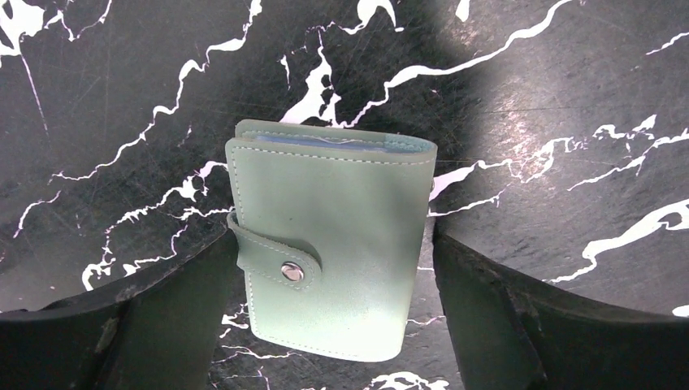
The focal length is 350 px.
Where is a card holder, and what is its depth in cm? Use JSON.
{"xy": [337, 204], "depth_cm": 12.3}
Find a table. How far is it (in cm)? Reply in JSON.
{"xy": [569, 122], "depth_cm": 12.0}
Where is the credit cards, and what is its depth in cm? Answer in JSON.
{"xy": [325, 142], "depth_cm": 12.2}
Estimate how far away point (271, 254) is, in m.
0.138
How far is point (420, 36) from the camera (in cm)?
11.5
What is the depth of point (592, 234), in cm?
13.8
